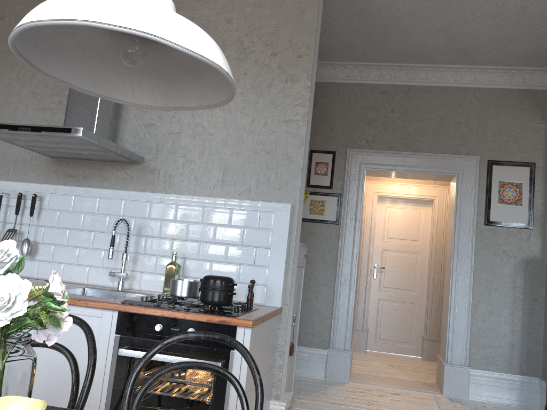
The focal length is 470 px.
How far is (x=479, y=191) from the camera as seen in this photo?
190 inches

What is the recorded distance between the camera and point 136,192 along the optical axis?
3229 millimetres

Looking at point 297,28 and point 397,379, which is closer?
point 297,28

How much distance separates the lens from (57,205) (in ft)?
10.9

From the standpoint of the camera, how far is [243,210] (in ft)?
10.2

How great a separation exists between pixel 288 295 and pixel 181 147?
1253 millimetres

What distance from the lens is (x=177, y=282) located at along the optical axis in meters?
2.67

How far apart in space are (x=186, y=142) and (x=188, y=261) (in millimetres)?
820

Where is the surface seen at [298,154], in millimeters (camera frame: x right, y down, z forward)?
(29, -337, 3128)

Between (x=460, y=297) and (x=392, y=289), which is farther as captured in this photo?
(x=392, y=289)

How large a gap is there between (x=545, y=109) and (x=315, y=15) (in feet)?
9.53

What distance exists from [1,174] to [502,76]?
15.3 ft

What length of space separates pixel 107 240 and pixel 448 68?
373cm

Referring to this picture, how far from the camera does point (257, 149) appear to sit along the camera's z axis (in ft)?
10.4

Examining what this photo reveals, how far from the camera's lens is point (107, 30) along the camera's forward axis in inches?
35.2

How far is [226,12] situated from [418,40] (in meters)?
1.96

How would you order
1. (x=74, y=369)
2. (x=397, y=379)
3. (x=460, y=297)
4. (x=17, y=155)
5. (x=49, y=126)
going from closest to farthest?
(x=74, y=369)
(x=49, y=126)
(x=17, y=155)
(x=460, y=297)
(x=397, y=379)

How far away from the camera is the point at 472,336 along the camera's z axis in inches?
183

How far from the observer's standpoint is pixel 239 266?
3.06m

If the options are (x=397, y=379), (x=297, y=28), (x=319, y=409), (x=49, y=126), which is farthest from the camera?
(x=397, y=379)

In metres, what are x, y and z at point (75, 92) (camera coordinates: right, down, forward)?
(-1.47, -0.75, 3.18)

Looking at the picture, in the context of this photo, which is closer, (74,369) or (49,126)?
(74,369)

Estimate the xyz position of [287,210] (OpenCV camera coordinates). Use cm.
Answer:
(-4, 3, 305)
